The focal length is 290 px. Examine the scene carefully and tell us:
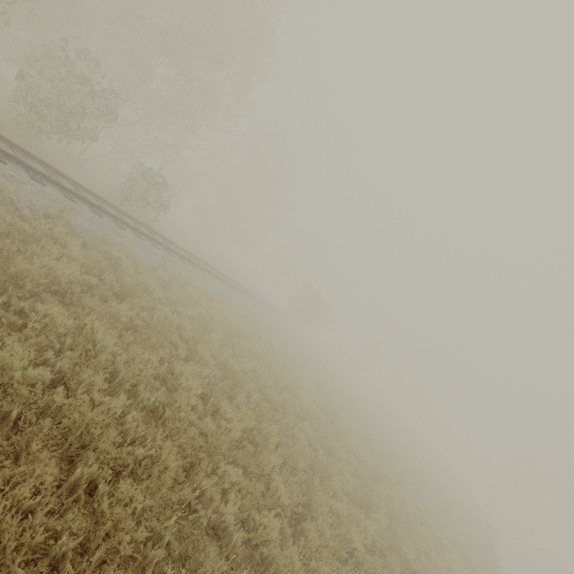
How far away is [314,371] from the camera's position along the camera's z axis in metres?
20.1

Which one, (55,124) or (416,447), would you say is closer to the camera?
(55,124)

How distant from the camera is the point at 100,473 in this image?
371 centimetres

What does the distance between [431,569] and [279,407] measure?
5396 millimetres

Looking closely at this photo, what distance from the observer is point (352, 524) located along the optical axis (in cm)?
688

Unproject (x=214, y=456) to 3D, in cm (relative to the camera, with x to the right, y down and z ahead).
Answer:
(-130, 306, 517)

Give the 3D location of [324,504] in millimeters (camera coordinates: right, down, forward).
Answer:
(826, 4828, 6371)

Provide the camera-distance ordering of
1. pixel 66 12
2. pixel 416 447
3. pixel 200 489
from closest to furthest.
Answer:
pixel 200 489 → pixel 66 12 → pixel 416 447

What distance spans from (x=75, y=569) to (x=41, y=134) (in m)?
16.1

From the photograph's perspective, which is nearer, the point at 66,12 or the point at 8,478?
the point at 8,478

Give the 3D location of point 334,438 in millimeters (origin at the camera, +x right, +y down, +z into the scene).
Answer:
(1782, 5718, 10859)

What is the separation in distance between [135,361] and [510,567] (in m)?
28.7

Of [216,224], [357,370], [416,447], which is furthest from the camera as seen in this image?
[357,370]

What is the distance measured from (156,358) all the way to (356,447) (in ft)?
30.2

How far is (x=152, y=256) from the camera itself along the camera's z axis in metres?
11.9

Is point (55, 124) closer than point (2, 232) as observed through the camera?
No

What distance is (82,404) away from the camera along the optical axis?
12.8ft

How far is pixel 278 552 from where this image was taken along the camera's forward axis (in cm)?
466

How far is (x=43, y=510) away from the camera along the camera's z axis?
2.76m

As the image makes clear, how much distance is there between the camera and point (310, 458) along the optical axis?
311 inches

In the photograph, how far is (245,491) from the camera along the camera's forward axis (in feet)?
16.5
